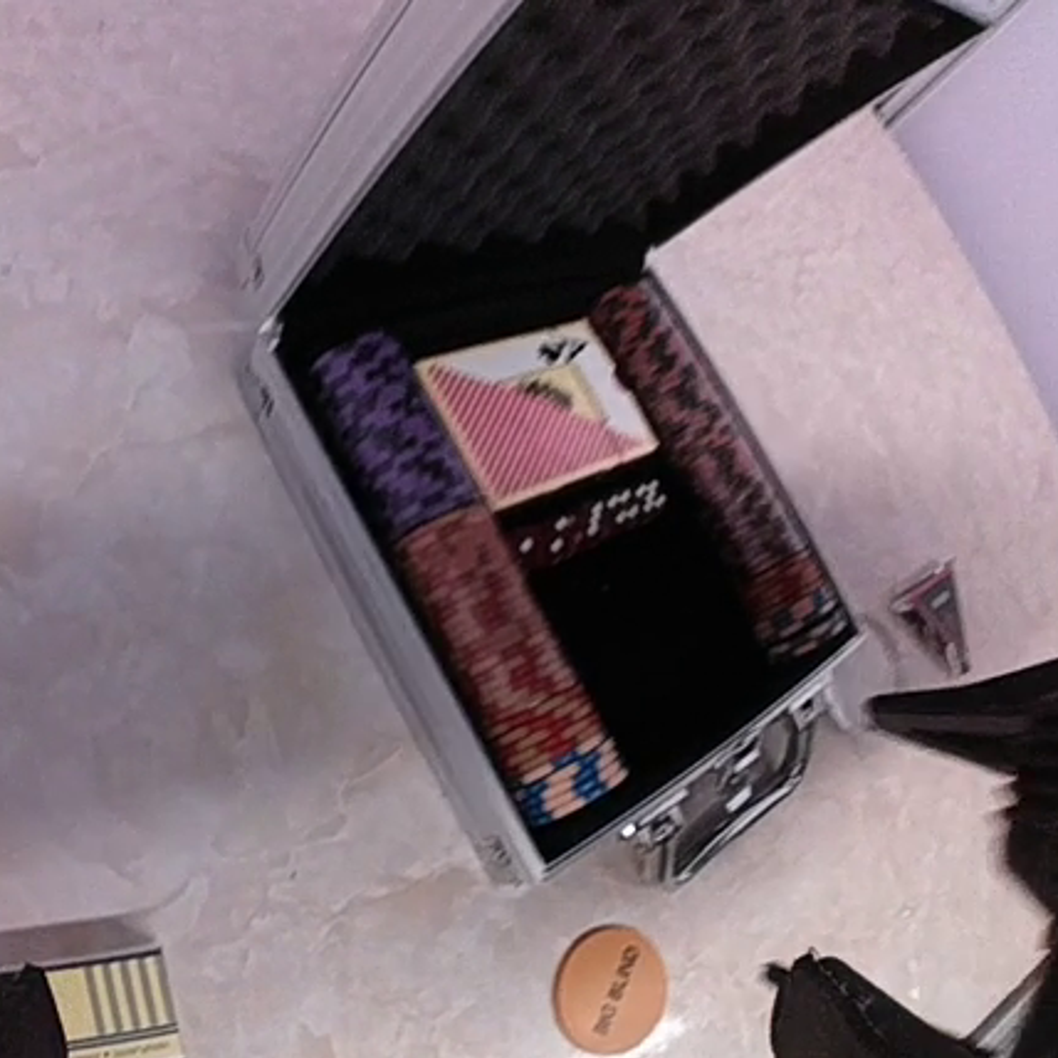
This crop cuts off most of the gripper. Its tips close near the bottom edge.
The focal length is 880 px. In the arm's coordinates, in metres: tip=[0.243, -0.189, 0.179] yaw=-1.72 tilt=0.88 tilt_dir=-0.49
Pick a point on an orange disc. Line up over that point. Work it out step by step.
Orange disc: at (609, 994)
Where the gripper would land: (195, 951)
Gap right in the picture ≈ 0.147 m
Gap up in the picture ≈ -0.021 m
Picture right, in the arm's axes = (cos(yaw), sin(yaw)) = (cos(-1.72), sin(-1.72)) = (-0.149, -0.989)
Picture up, in the arm's axes = (-sin(yaw), cos(yaw)) = (0.989, -0.149)
Move = gap right · picture right + gap up · picture up = 0.147 · (-0.149, -0.989) + (-0.021) · (0.989, -0.149) = (-0.043, -0.142) m
New position = tip + move = (0.243, -0.189) + (-0.043, -0.142) = (0.200, -0.331) m
Length of the move = √((-0.043)² + (-0.142)²) = 0.148 m
Lined up to begin with (within 0.02 m)? 0.148 ≥ 0.02, so no
